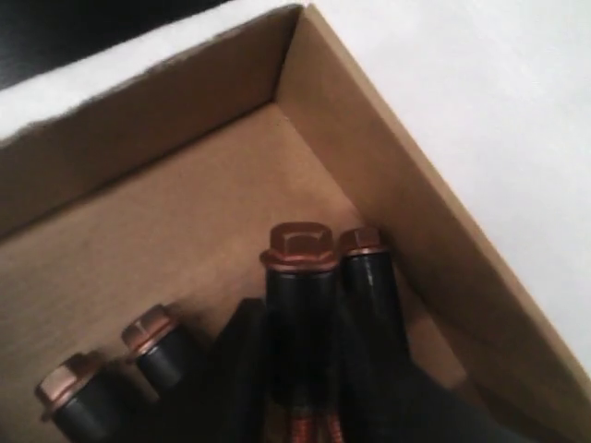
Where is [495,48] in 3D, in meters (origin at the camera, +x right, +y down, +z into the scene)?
(0.093, -0.070, 0.205)

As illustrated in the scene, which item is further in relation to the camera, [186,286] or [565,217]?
[565,217]

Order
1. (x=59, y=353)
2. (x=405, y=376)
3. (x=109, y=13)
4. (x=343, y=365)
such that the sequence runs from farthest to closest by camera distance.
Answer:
(x=109, y=13) > (x=59, y=353) > (x=343, y=365) > (x=405, y=376)

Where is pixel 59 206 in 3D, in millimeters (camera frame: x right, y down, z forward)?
(-75, 0, 150)

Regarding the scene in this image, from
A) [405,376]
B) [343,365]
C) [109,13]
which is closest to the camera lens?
[405,376]

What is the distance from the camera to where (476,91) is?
7.76 inches

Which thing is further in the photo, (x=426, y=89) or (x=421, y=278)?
(x=426, y=89)

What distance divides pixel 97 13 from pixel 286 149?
8.9 centimetres

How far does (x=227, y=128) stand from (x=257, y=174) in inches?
0.81

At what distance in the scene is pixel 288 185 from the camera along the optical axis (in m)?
0.167

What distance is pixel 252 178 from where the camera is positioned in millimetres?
167

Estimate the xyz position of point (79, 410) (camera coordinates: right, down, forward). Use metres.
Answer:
(-0.057, 0.056, 0.124)

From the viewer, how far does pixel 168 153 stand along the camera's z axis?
162 mm

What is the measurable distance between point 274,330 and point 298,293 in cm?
1.1

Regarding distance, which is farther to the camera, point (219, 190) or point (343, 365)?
point (219, 190)

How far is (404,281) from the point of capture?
0.544 feet

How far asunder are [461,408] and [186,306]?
10.1 cm

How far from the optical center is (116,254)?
150 millimetres

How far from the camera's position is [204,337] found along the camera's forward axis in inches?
5.84

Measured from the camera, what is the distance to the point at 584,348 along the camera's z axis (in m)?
0.176

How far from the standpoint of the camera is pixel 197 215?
0.518ft

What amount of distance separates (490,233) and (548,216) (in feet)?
0.095
